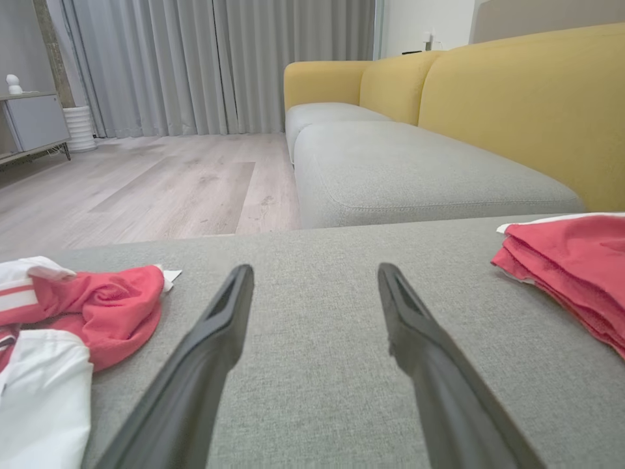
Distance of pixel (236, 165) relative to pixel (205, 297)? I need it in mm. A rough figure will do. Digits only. 2073
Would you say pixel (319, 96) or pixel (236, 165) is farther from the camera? pixel (319, 96)
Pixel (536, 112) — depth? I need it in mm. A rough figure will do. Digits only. 832
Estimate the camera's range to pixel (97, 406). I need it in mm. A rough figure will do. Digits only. 179
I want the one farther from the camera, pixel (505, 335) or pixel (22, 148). pixel (22, 148)
